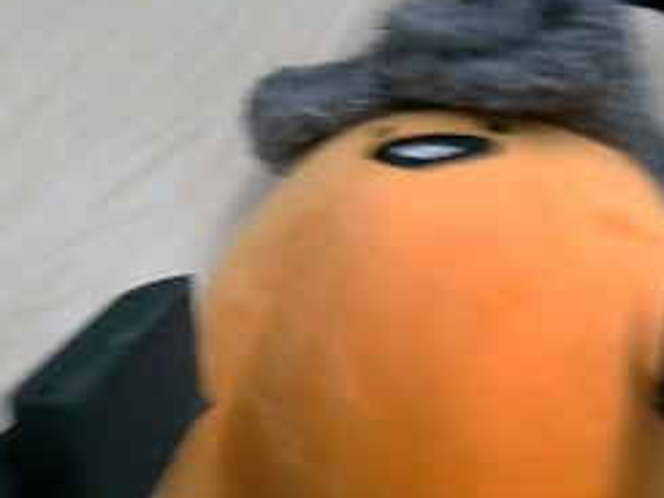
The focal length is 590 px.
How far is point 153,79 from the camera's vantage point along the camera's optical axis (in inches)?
12.37

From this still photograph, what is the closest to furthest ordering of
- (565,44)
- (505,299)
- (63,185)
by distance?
(505,299) → (565,44) → (63,185)

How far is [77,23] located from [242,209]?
0.19 meters

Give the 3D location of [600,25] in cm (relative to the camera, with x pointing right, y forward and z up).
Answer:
(5.8, 12.5, 4.9)

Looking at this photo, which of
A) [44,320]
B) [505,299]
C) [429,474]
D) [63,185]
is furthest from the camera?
[63,185]

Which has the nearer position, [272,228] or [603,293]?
[603,293]

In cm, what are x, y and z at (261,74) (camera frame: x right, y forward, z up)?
(-3.6, 31.9, 9.2)

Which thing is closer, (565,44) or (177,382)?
(177,382)

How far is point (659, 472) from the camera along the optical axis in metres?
0.08

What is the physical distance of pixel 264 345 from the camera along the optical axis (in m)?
0.10

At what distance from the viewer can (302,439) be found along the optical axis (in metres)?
0.09

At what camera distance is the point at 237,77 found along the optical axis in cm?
31.6

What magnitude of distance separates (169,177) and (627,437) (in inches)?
8.73

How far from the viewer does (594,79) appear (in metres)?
0.13

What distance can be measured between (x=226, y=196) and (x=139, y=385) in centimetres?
18.6

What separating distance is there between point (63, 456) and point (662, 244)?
0.347 feet

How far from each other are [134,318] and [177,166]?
19.9cm

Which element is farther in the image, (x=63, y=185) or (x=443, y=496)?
(x=63, y=185)

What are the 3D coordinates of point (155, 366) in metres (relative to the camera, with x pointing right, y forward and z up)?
(-0.023, 0.079, -0.016)

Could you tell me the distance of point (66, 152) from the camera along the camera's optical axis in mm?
275

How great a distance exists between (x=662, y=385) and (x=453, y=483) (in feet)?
0.12

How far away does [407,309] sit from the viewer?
3.92 inches

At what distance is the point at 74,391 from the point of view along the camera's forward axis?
0.06 metres
